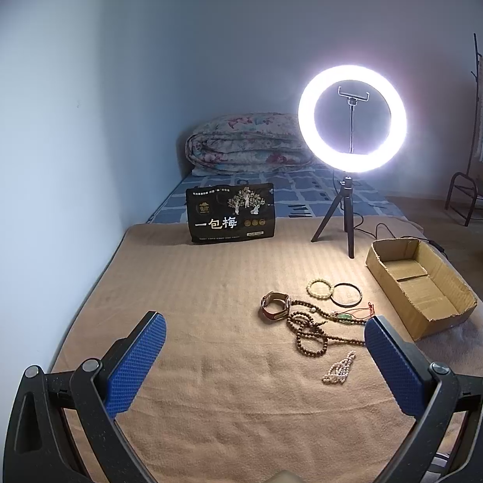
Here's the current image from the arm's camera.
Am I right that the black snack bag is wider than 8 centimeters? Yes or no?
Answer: Yes
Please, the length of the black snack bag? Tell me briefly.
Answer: It's about 24 centimeters long.
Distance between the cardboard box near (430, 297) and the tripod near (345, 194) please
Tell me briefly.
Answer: It's about 33 centimeters.
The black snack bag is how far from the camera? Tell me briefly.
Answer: 63 centimeters, roughly.
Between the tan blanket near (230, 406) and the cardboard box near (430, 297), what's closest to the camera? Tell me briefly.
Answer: Going with the tan blanket.
